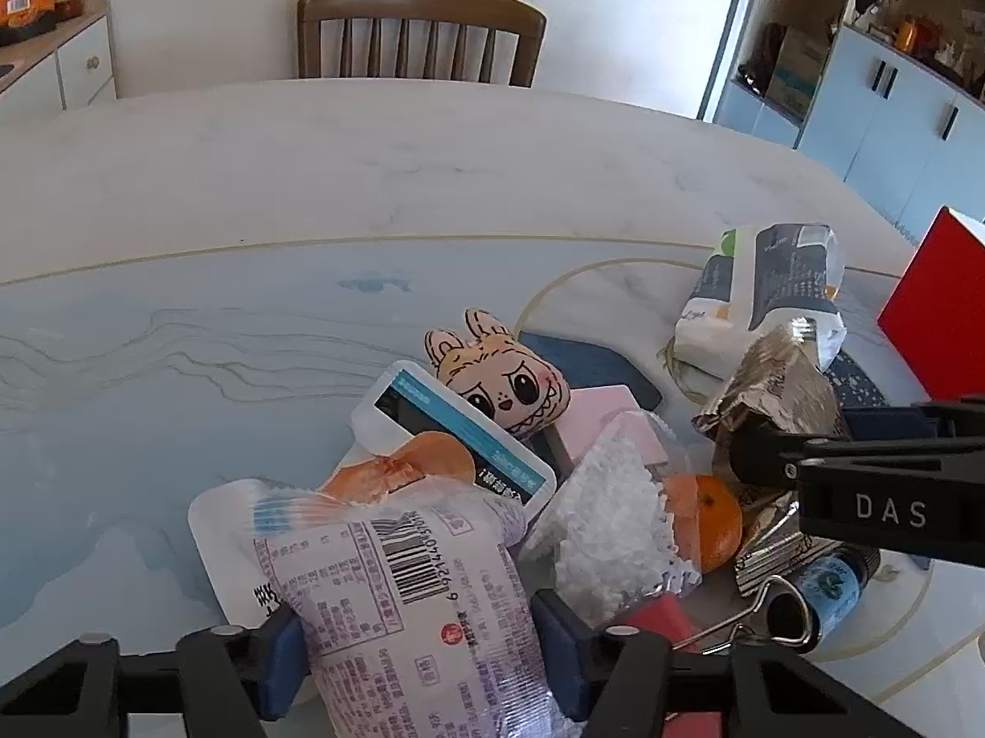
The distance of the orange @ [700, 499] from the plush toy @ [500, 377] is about 3.3 in.
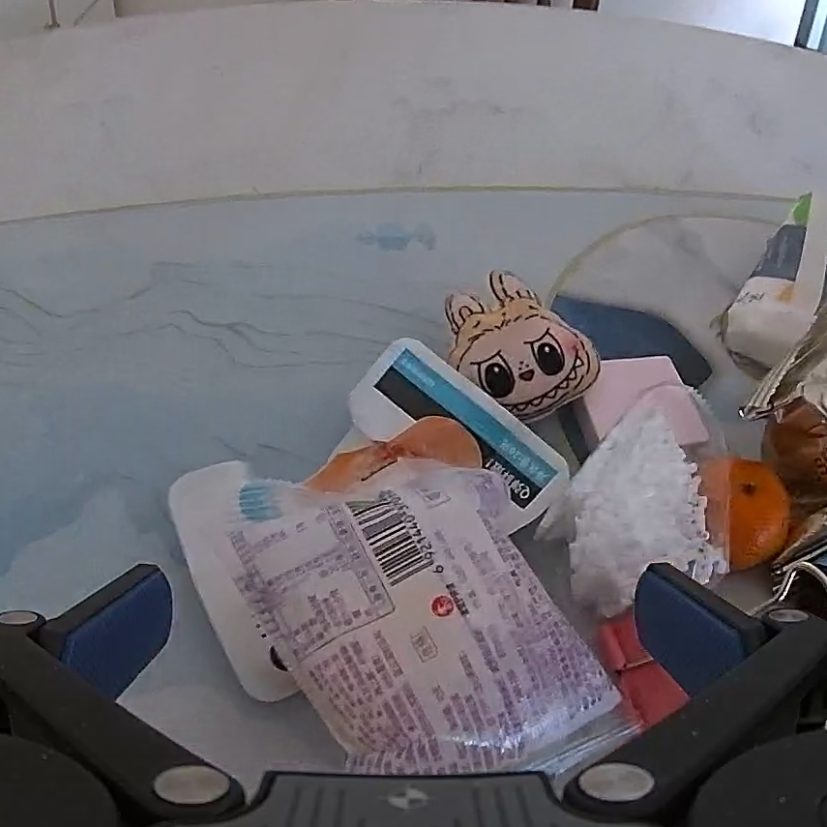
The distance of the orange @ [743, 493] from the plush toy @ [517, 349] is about 3.4 in.
